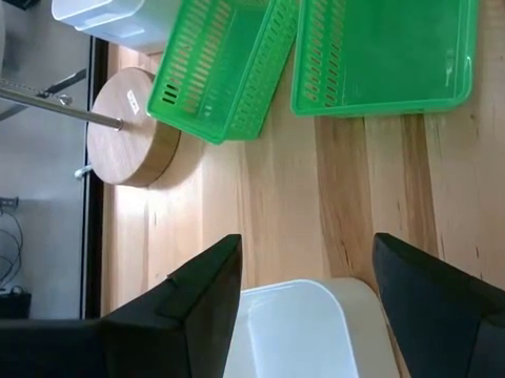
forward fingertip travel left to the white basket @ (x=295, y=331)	13.5 cm
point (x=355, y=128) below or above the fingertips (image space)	above
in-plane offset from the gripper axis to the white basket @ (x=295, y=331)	right by 0.1 cm, then down by 15.5 cm
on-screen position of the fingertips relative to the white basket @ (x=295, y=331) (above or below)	above
